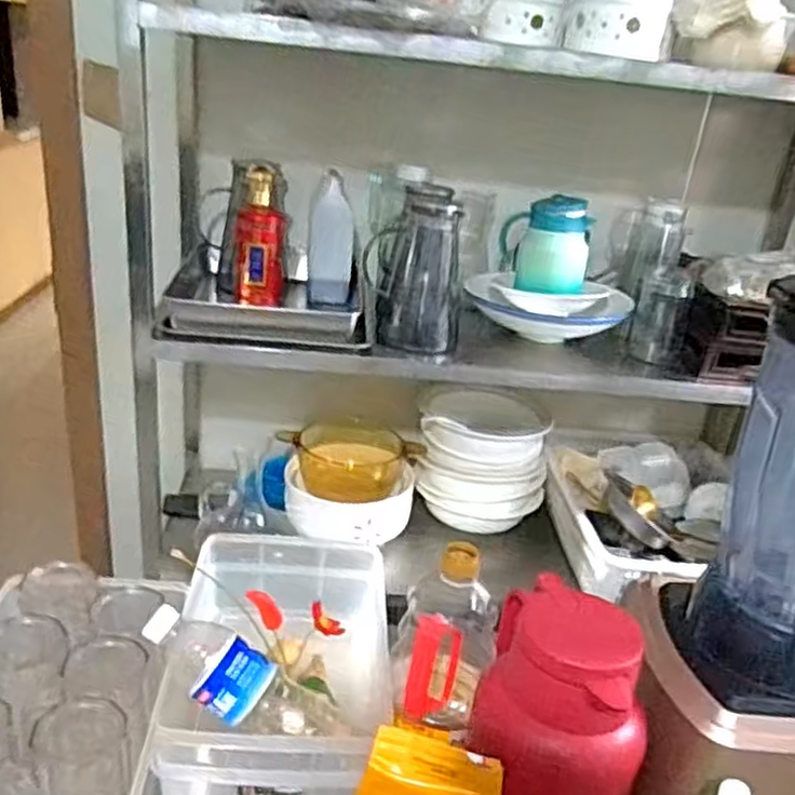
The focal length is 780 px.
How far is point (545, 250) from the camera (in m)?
1.272
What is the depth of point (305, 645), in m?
0.704
